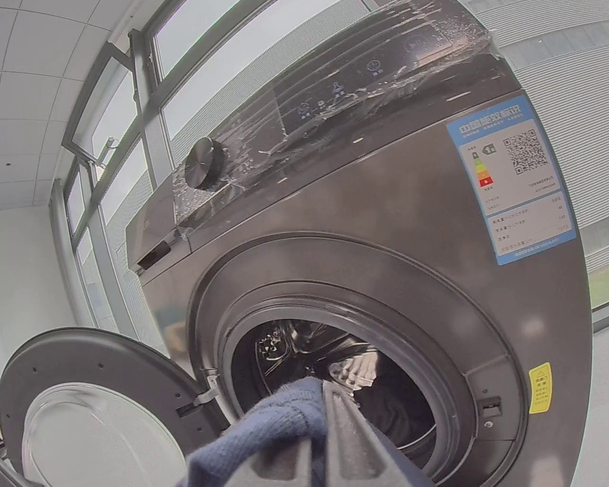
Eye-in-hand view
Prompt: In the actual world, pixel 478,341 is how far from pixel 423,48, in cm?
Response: I get 23.3 centimeters.

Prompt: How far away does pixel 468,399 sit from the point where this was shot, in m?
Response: It's roughly 0.174 meters from the lens.

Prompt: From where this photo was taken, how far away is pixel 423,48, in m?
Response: About 0.142 meters from the camera.

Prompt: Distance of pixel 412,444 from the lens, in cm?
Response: It's 27.6 centimeters away.

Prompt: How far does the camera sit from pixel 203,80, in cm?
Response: 130.6 centimeters or so.

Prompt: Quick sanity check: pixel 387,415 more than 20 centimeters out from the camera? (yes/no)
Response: Yes

